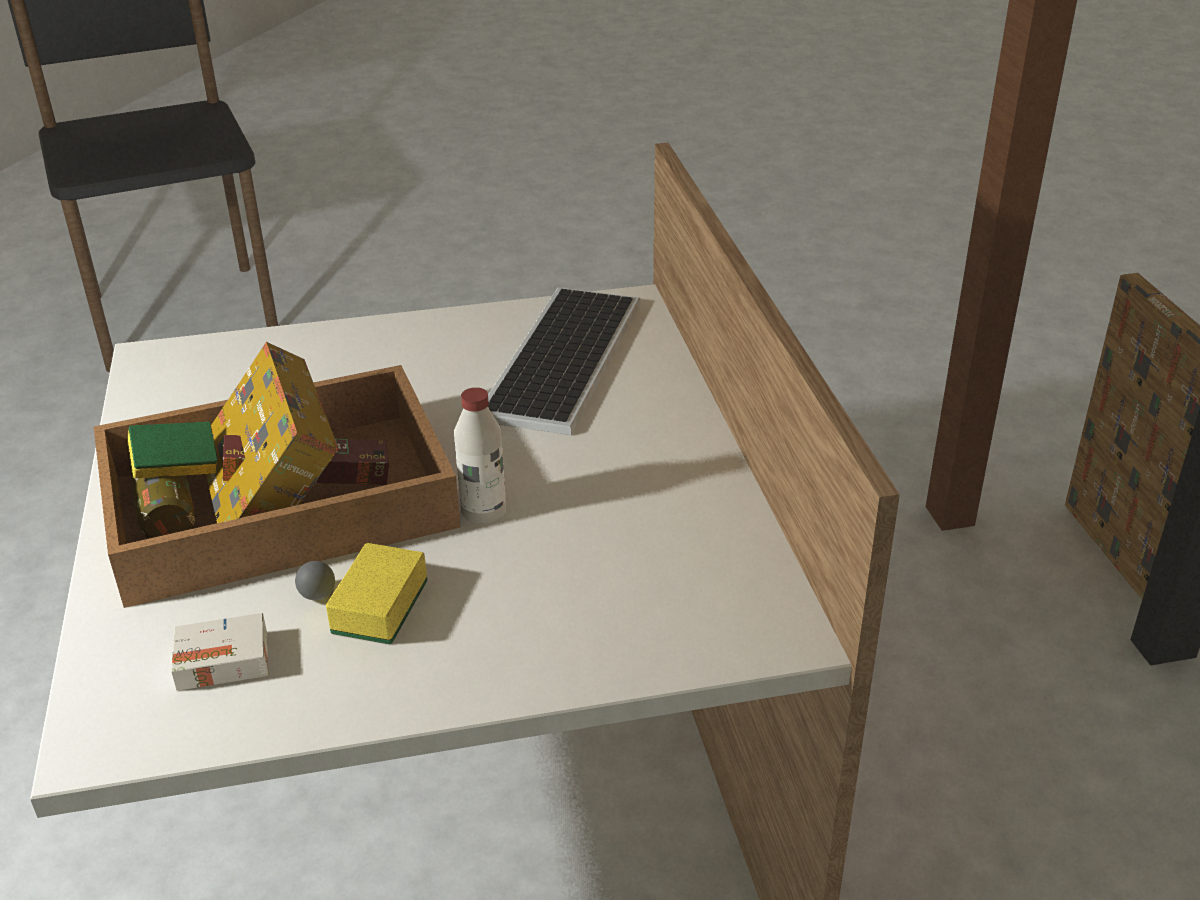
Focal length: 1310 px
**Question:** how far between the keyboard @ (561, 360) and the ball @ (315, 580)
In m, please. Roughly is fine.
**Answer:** Straight-line distance, the keyboard @ (561, 360) to the ball @ (315, 580): 0.5 m.

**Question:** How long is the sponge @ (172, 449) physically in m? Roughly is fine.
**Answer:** The span of the sponge @ (172, 449) along its longest direction is 0.1 m.

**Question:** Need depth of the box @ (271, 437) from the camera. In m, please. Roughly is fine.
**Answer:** The box @ (271, 437) is at a depth of 1.5 m.

